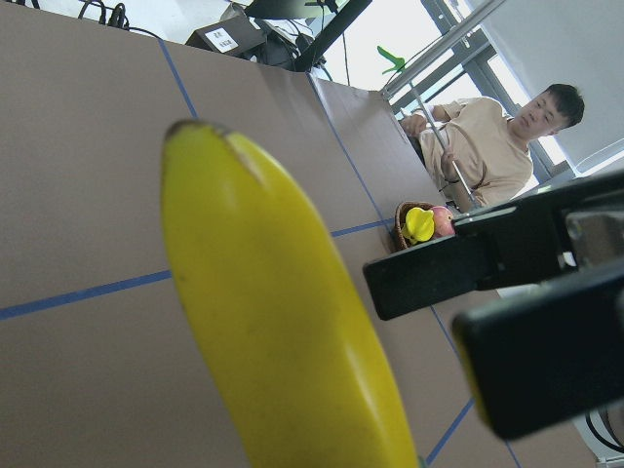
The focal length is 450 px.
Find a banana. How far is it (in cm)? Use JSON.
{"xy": [287, 340], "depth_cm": 11.4}
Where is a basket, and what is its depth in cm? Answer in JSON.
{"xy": [408, 205], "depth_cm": 102.8}
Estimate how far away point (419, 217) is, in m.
0.99
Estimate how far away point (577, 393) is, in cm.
9.4
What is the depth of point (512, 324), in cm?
9.4
